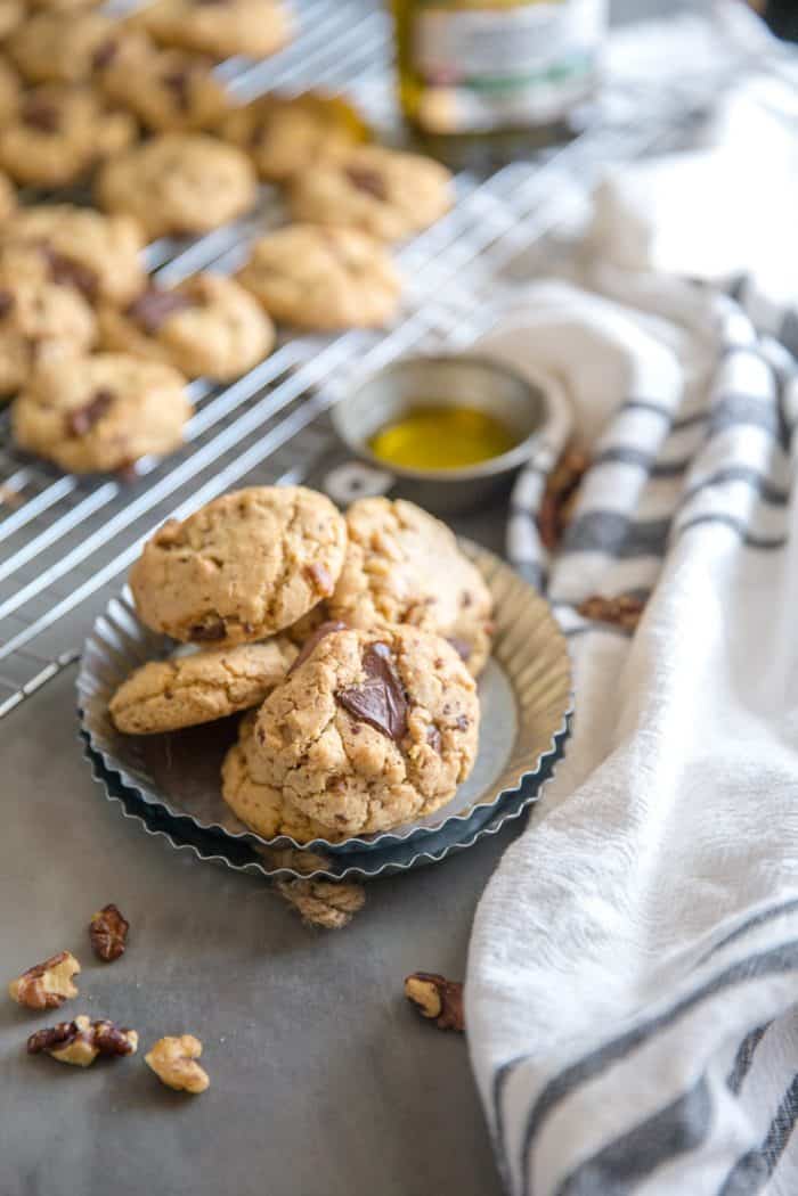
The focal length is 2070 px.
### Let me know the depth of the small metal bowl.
65.0 centimeters

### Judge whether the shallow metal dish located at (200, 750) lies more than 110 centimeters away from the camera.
No

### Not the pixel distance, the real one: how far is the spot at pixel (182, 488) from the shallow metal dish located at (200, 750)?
12.8 centimeters

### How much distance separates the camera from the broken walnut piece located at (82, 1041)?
46.8 centimeters

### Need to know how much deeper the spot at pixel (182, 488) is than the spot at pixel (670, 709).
10.5 centimeters

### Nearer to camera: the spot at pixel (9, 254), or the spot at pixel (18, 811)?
The spot at pixel (18, 811)

